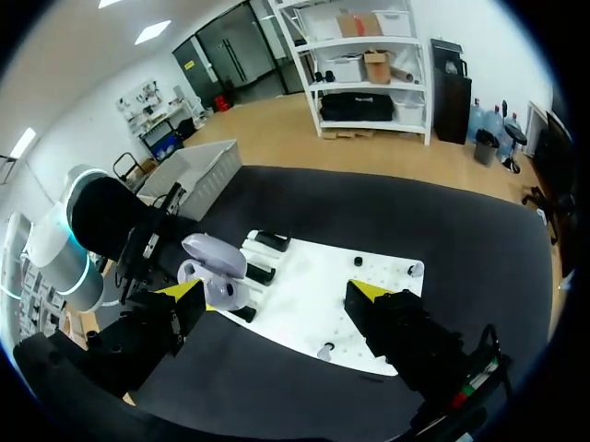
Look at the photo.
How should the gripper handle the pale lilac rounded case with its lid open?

Grip it gently by the base and avoid pushing on the open lid.

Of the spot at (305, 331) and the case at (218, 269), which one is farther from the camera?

That's the spot at (305, 331).

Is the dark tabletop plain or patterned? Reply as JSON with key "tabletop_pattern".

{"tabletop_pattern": "plain"}

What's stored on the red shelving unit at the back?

The shelving is white, not red; it holds boxes and bins.

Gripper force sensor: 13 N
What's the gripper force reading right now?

The gripper force sensor reads 13 N.

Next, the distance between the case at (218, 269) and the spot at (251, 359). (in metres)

The distance is about 0.19m.

